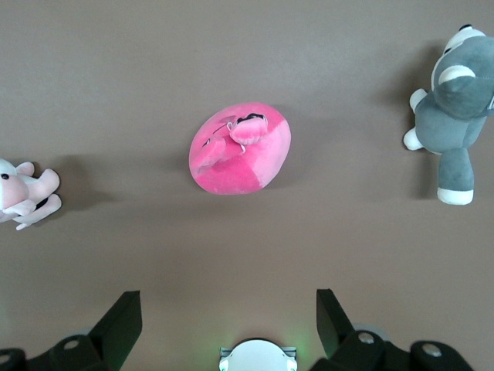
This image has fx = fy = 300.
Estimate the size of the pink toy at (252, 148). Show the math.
True span: about 16.6 cm
Endpoints: (190, 148), (288, 148)
Span in pixels = 288 - 190 = 98 px
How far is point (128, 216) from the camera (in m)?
0.645
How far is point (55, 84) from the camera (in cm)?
58.2
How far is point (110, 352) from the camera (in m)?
0.117
